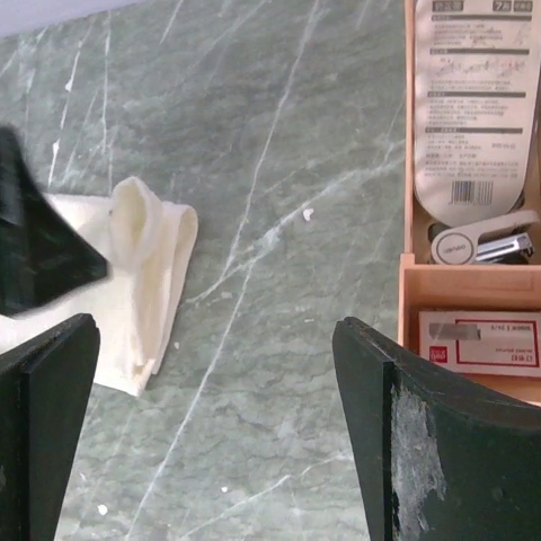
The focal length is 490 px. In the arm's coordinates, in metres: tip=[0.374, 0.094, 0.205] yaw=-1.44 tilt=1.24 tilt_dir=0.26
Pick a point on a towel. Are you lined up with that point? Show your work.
Towel: pixel (139, 228)
Where the gripper would land, going straight down: (331, 393)
Error right in the image ≈ -0.141 m
Error up in the image ≈ 0.132 m
Image right, in the arm's axes = (cos(yaw), sin(yaw)) = (cos(-1.44), sin(-1.44)) = (0.130, -0.991)
Image up, in the arm's axes = (-sin(yaw), cos(yaw)) = (0.991, 0.130)
Move = error right · image right + error up · image up = -0.141 · (0.130, -0.991) + 0.132 · (0.991, 0.130) = (0.112, 0.157) m
New position = tip + move = (0.374, 0.094) + (0.112, 0.157) = (0.486, 0.251) m
Length of the move = √(0.112² + 0.157²) = 0.193 m
Lined up (within 0.02 m)? 0.193 ≥ 0.02, so no
